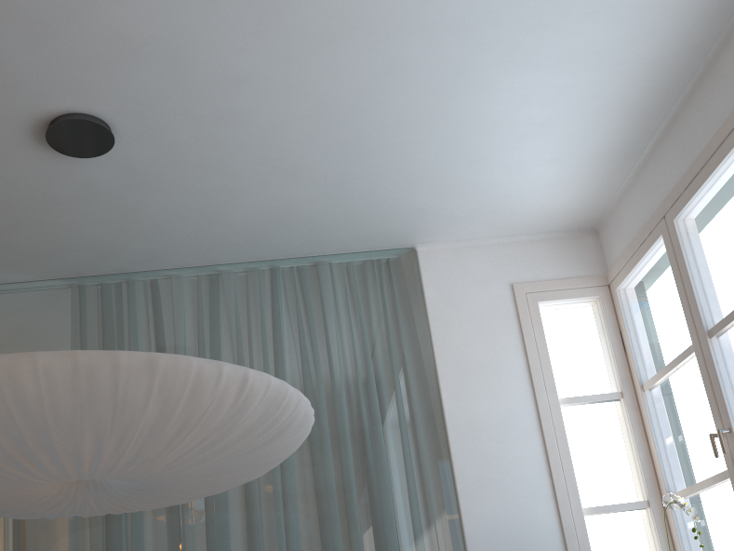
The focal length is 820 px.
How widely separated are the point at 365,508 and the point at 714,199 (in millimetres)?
34258

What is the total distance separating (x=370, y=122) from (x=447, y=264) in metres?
1.17

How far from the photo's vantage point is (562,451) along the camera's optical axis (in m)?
3.81

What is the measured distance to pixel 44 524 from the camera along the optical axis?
11.5 feet

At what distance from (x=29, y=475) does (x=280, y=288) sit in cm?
203

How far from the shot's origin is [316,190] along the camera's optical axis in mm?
3627

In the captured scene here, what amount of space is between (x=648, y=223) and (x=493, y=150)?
800 mm

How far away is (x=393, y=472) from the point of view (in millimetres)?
3722

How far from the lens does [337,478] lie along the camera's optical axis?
3692mm

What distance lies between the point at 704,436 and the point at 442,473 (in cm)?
2580

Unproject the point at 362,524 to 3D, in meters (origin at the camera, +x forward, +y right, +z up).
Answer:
(3.61, -0.02, -1.12)

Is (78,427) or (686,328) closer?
(78,427)

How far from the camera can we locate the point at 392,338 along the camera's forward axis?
13.2ft

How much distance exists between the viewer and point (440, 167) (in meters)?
3.59

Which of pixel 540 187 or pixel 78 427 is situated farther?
pixel 540 187

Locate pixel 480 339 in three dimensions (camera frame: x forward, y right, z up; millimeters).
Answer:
(4040, 557, -314)

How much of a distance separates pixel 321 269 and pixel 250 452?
1.81 metres

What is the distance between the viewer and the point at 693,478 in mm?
34347

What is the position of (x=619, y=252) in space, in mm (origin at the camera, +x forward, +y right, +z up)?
(4079, 1231, 107)

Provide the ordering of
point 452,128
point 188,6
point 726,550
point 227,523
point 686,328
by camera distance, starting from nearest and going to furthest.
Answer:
point 188,6 < point 452,128 < point 227,523 < point 726,550 < point 686,328

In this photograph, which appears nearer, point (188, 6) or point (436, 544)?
point (188, 6)

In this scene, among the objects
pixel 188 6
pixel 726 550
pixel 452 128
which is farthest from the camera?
pixel 726 550

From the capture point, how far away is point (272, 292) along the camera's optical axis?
4.08m
